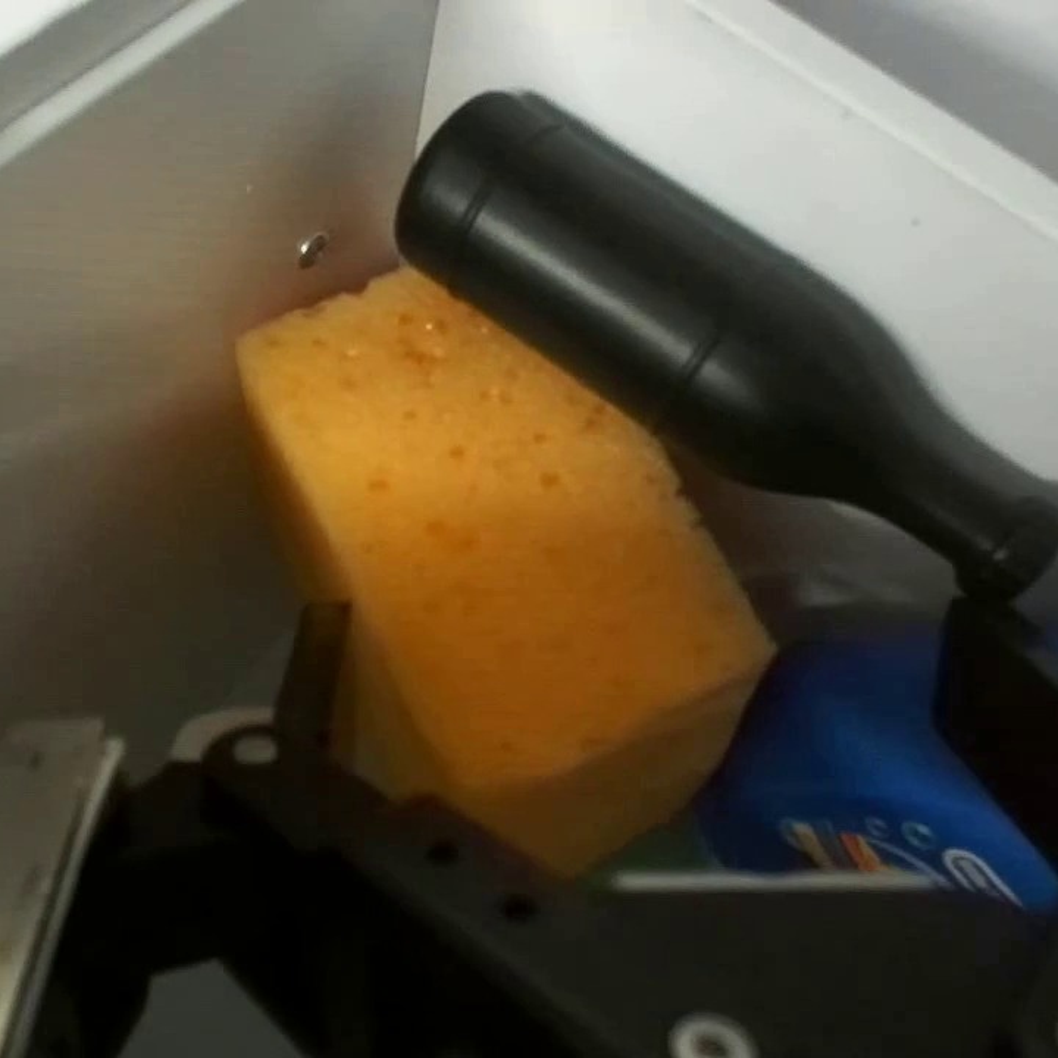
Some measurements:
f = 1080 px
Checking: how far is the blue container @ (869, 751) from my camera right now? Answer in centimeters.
16.5 cm.
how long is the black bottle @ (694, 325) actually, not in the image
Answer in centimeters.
11.3 cm.
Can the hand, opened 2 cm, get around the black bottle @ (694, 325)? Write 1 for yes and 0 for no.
0
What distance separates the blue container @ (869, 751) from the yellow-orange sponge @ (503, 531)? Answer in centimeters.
6.5 cm.
